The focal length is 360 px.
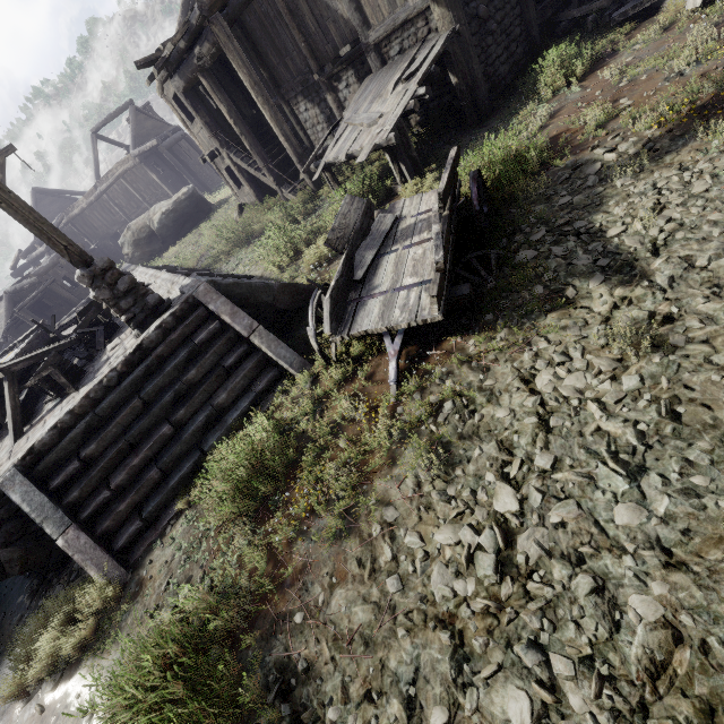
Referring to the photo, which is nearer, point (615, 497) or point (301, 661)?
point (615, 497)

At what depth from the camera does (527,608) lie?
2.41 meters

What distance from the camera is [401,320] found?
4.17 meters

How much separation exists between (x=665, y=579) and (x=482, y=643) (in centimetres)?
118

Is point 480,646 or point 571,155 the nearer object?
point 480,646

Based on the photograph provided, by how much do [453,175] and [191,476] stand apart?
5.65m

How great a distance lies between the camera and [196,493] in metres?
5.00

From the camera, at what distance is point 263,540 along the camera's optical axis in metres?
3.96

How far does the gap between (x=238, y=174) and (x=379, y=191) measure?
9.10 meters

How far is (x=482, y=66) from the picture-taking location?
8.45m

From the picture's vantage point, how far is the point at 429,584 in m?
2.81

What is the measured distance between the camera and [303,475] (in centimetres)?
399

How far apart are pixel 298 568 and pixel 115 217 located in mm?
36795

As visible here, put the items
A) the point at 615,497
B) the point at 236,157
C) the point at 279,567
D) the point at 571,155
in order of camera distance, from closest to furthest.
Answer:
the point at 615,497 → the point at 279,567 → the point at 571,155 → the point at 236,157

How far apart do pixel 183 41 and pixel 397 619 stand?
14.4 meters

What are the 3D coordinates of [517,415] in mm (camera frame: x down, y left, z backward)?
(493, -1428, -3322)

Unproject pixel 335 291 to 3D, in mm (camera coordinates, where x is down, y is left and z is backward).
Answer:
(-960, 361, -4914)

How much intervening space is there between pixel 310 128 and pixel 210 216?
11.5m

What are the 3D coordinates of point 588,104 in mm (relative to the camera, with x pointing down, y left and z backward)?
(-4354, -3838, -6125)

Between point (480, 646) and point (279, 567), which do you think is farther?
point (279, 567)

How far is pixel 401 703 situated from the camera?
2436 millimetres

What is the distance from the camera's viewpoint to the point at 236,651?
3291 millimetres

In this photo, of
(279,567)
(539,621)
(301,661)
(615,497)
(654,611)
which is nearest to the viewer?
(654,611)
